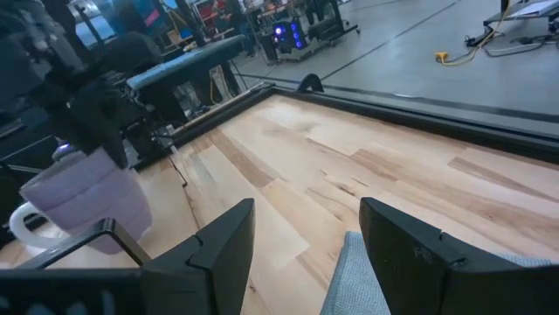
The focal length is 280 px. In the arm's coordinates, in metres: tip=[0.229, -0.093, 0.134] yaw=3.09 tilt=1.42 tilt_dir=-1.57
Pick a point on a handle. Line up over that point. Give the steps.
Handle: pixel (18, 220)
Spot straight below the gripper: below the image
Offset right in the image ≈ -0.290 m
Offset up in the image ≈ 0.121 m
Image right, in the arm's axes = (cos(yaw), sin(yaw)) = (cos(3.09), sin(3.09)) = (-0.999, 0.052)
Image up, in the arm's axes = (-sin(yaw), cos(yaw)) = (-0.052, -0.999)
Move = offset right · image right + offset up · image up = -0.290 · (-0.999, 0.052) + 0.121 · (-0.052, -0.999) = (0.283, -0.136) m
Goal = tip + move = (0.229, -0.093) + (0.283, -0.136) = (0.512, -0.229) m
Distance to move = √(0.283² + (-0.136)²) = 0.314 m
Lined up to begin with (within 0.02 m)? 0.314 ≥ 0.02, so no
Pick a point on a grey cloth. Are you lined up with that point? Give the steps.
Grey cloth: pixel (354, 297)
Spot straight below the gripper: below the image
Offset right in the image ≈ 0.002 m
Offset up in the image ≈ 0.052 m
Image right, in the arm's axes = (cos(yaw), sin(yaw)) = (cos(3.09), sin(3.09)) = (-0.999, 0.052)
Image up, in the arm's axes = (-sin(yaw), cos(yaw)) = (-0.052, -0.999)
Move = offset right · image right + offset up · image up = 0.002 · (-0.999, 0.052) + 0.052 · (-0.052, -0.999) = (-0.005, -0.052) m
Goal = tip + move = (0.229, -0.093) + (-0.005, -0.052) = (0.224, -0.145) m
Distance to move = √((-0.005)² + (-0.052)²) = 0.052 m
Lined up (within 0.02 m)? 0.052 ≥ 0.02, so no
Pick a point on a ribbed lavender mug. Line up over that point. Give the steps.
Ribbed lavender mug: pixel (84, 192)
Spot straight below the gripper: below the image
Offset right in the image ≈ -0.219 m
Offset up in the image ≈ 0.132 m
Image right, in the arm's axes = (cos(yaw), sin(yaw)) = (cos(3.09), sin(3.09)) = (-0.999, 0.052)
Image up, in the arm's axes = (-sin(yaw), cos(yaw)) = (-0.052, -0.999)
Move = offset right · image right + offset up · image up = -0.219 · (-0.999, 0.052) + 0.132 · (-0.052, -0.999) = (0.212, -0.143) m
Goal = tip + move = (0.229, -0.093) + (0.212, -0.143) = (0.441, -0.236) m
Distance to move = √(0.212² + (-0.143)²) = 0.256 m
Lined up to begin with (within 0.02 m)? 0.256 ≥ 0.02, so no
